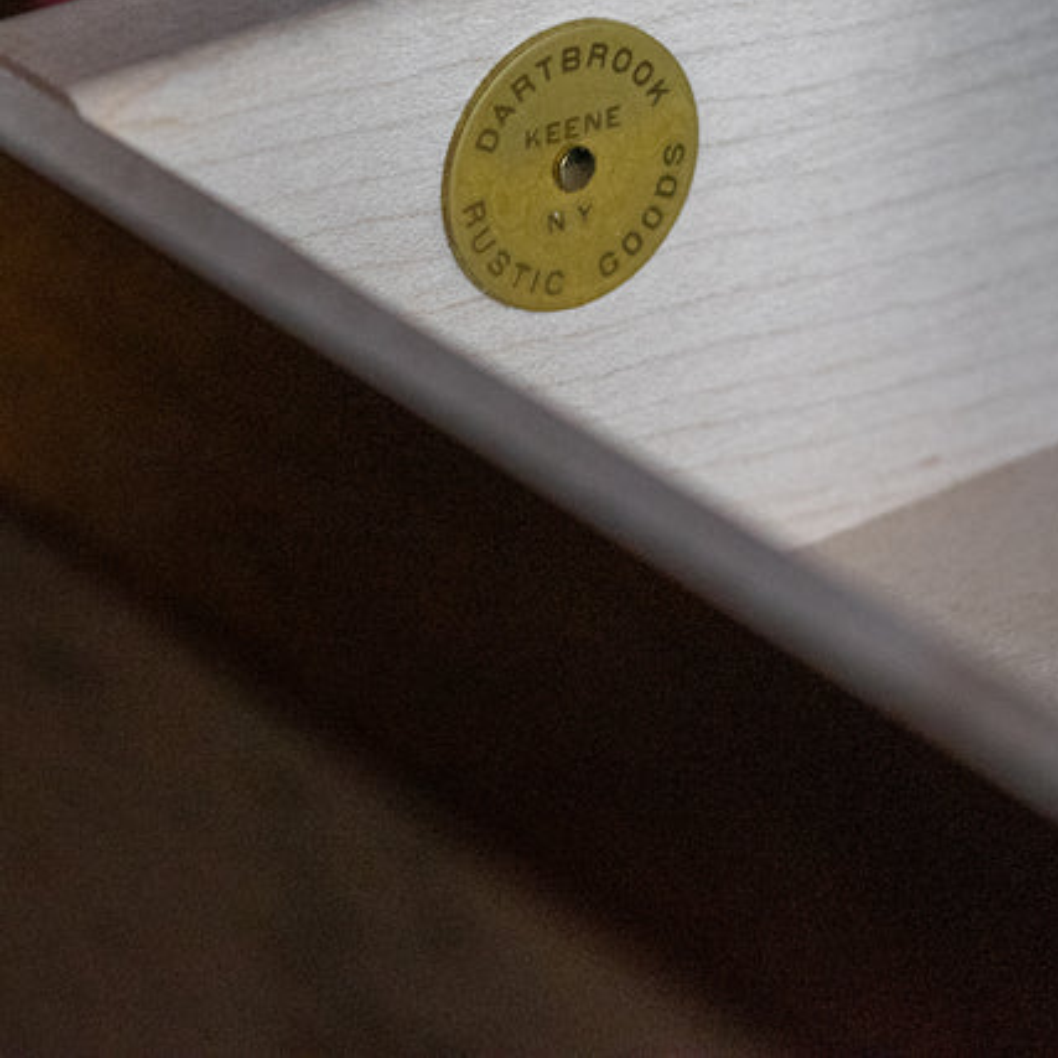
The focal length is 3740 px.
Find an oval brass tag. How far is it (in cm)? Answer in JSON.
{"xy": [571, 164], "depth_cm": 38.0}
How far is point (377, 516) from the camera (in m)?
0.302
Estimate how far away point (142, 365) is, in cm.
31.8
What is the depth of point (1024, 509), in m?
0.433
